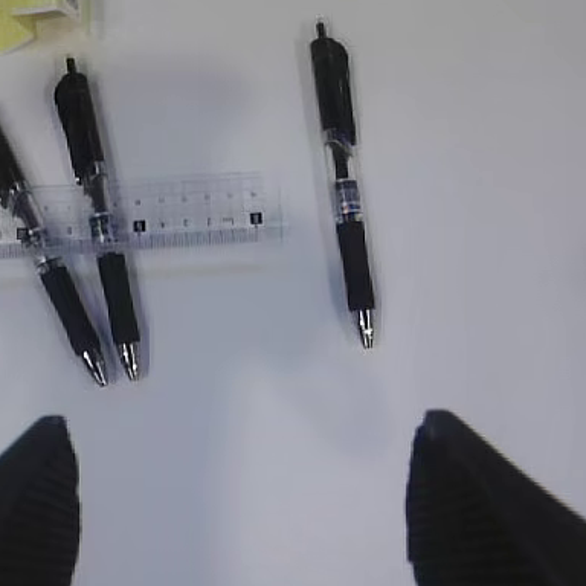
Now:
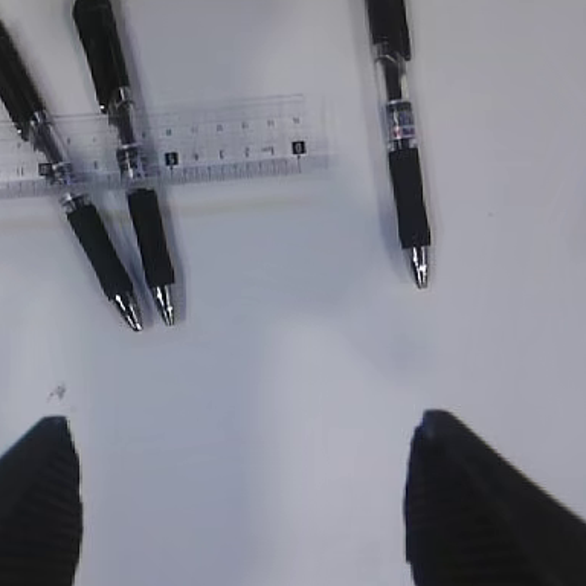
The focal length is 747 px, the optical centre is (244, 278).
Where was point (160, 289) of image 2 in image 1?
[126, 346]
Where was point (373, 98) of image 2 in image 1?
[323, 176]
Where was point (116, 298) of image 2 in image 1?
[84, 354]
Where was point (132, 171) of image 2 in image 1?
[102, 237]
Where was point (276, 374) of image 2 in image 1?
[233, 428]
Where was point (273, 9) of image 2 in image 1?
[235, 98]
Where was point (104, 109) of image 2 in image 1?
[79, 180]
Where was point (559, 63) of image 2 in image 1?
[486, 150]
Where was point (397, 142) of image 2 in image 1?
[344, 216]
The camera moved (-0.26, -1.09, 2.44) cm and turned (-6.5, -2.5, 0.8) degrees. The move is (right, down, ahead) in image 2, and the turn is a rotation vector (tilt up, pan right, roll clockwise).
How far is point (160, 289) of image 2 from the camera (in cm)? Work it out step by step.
Same point in image 1: (126, 346)
Lens distortion: small
Corrected for the turn = (126, 346) rotated by (6.5, 2.5, -0.8) degrees = (160, 262)
Shift in y = 262 - 289 = -27 px
Pixels from centre = 262 - 278 = -16 px
Depth = (focal length · move down - pixels from centre · move ahead) / shift = (747 · (-1.09) - (-16) · 2.44) / (-27) = (-814.23 - (-39.04)) / (-27) = -775.19 / (-27) = 28.7 cm
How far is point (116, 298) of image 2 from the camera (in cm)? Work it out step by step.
Same point in image 1: (84, 354)
Lens distortion: small
Corrected for the turn = (84, 354) rotated by (6.5, 2.5, -0.8) degrees = (119, 271)
Shift in y = 271 - 298 = -27 px
Pixels from centre = 271 - 278 = -7 px
Depth = (focal length · move down - pixels from centre · move ahead) / shift = (747 · (-1.09) - (-7) · 2.44) / (-27) = (-814.23 - (-17.08)) / (-27) = -797.15 / (-27) = 29.5 cm
